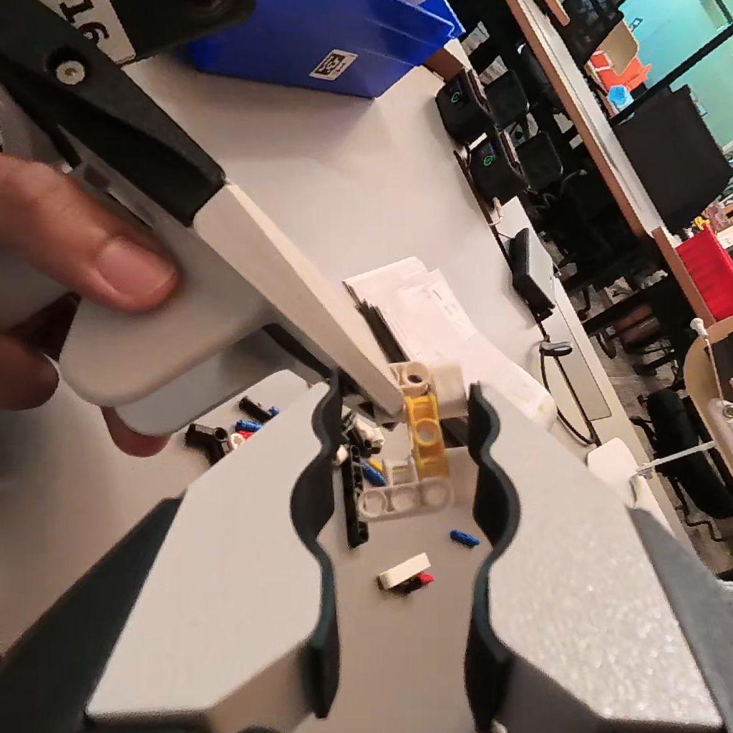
The camera's distance to pixel [256, 409] comes out to 28 cm.
In camera coordinates, pixel [677, 724] has a depth of 6 cm.
The vector from pixel [273, 192] to pixel [269, 577] has a length of 35 cm.
